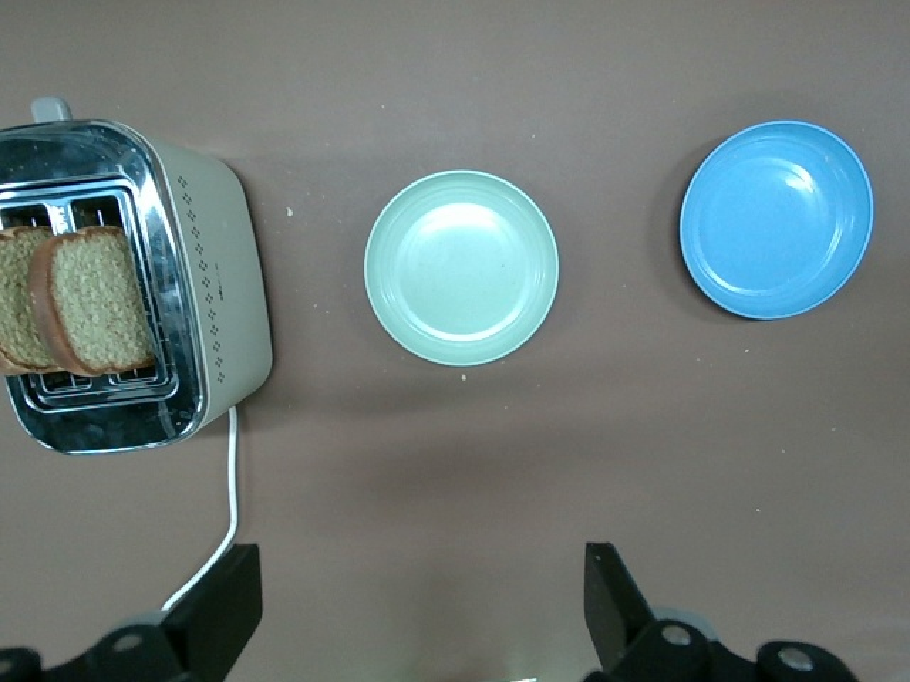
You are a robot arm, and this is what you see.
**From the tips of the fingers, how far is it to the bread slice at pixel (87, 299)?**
348mm

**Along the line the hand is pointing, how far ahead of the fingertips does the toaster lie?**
243mm

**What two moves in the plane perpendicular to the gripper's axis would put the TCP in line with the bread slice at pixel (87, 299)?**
252mm left, 76mm up

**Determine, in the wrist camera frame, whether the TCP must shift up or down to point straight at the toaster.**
up

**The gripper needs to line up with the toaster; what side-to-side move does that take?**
269mm left

